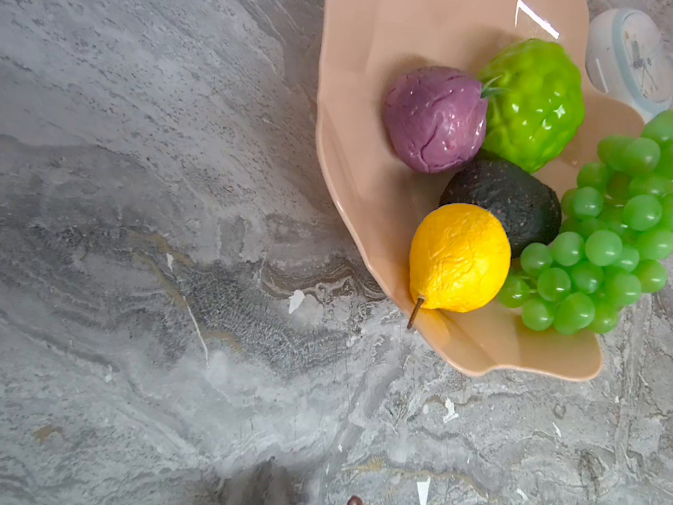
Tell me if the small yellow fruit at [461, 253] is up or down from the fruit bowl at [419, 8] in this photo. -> Down.
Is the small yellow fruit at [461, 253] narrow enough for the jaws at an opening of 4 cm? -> No.
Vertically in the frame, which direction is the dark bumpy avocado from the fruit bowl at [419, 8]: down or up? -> Down.
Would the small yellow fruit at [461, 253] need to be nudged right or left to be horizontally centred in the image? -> Left.
